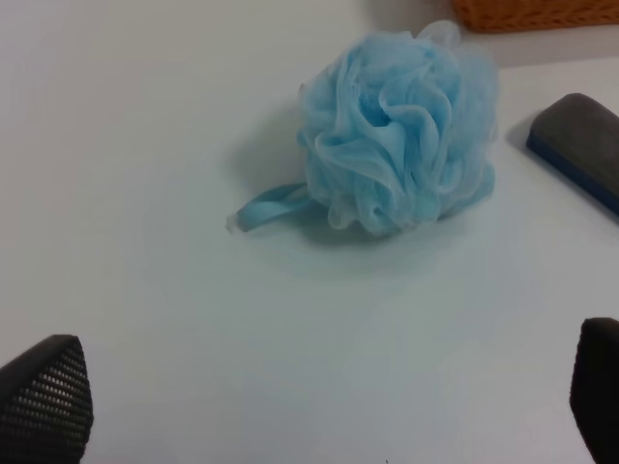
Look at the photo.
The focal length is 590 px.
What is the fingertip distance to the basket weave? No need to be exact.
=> 45 cm
